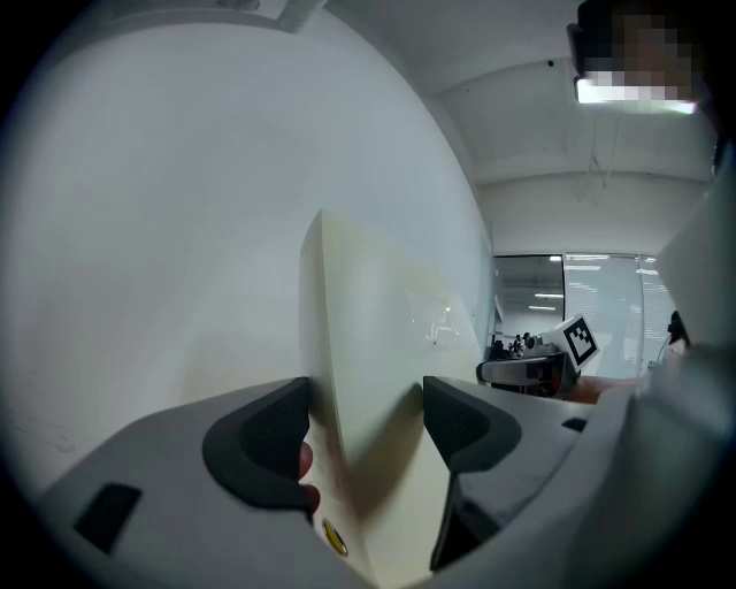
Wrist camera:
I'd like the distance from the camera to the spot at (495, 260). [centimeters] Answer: approximately 208.1 cm
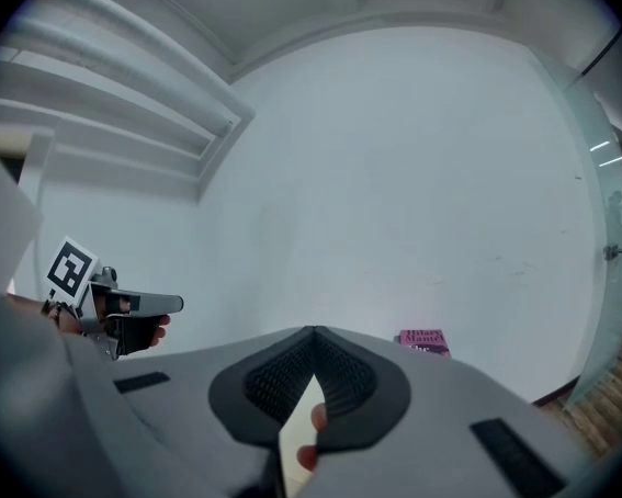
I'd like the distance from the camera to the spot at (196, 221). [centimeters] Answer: approximately 100.3 cm
